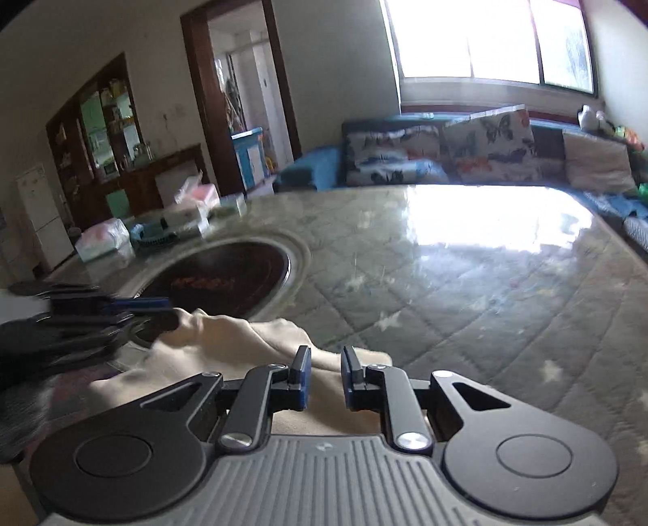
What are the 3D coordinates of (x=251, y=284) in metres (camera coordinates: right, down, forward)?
(-0.087, 0.004, 0.348)

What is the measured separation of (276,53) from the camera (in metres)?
1.756

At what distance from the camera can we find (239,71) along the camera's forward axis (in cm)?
357.8

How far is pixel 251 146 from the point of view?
128.73 inches

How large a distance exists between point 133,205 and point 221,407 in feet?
9.048

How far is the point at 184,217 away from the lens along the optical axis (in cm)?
55.2

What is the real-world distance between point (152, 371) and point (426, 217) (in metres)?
0.395

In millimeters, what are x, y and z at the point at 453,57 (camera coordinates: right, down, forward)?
(1161, -2017, 1958)

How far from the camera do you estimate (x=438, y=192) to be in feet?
1.639

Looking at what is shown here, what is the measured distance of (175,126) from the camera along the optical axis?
2288 mm

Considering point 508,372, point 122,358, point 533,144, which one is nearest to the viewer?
point 508,372

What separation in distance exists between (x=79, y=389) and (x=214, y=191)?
51.9 cm

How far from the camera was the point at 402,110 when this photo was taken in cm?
201.6

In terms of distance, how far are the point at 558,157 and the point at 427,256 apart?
1992 millimetres

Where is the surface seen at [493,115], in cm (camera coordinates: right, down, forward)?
(104.2, -103.0, 143.9)

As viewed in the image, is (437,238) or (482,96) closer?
(437,238)

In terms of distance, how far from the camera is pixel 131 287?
1.318 feet

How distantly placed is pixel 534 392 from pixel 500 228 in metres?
0.264

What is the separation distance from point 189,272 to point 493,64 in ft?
9.792

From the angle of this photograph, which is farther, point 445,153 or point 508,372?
point 445,153

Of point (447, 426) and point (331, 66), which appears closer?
point (447, 426)

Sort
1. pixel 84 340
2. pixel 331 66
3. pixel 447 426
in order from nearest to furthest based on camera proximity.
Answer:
pixel 447 426
pixel 84 340
pixel 331 66

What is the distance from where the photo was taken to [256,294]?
32.7 centimetres
